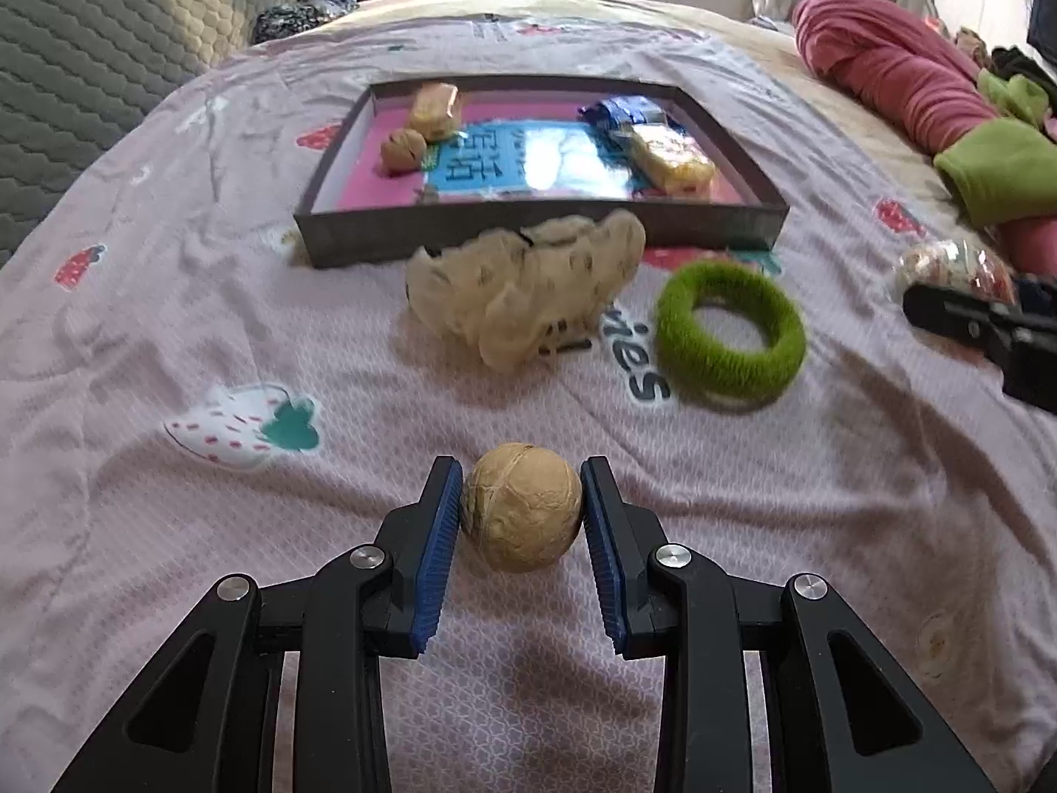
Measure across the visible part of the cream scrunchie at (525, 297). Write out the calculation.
Actual size ≈ 9.4 cm
Edge pixels: (421, 322), (642, 261)
Size in pixels = √((642 - 421)² + (322 - 261)²) = 229 px
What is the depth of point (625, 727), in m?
0.097
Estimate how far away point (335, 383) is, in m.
0.186
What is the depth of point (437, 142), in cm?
33.6
